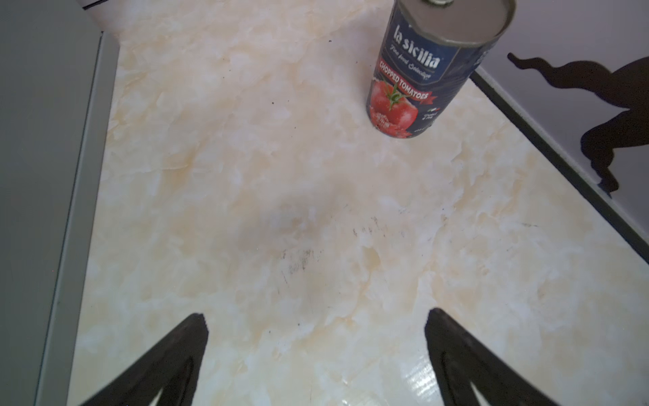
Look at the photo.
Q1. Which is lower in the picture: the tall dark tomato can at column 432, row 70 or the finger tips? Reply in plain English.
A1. In the picture, the finger tips appear lower than the tall dark tomato can at column 432, row 70.

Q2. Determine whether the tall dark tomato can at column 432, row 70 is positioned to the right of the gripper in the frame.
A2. Yes.

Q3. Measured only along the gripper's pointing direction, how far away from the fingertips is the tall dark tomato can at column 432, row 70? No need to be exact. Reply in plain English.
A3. 0.11 m.

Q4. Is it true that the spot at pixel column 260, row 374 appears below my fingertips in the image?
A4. Yes.

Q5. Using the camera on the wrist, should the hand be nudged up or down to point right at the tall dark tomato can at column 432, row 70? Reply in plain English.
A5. Up in the wrist-cam view.

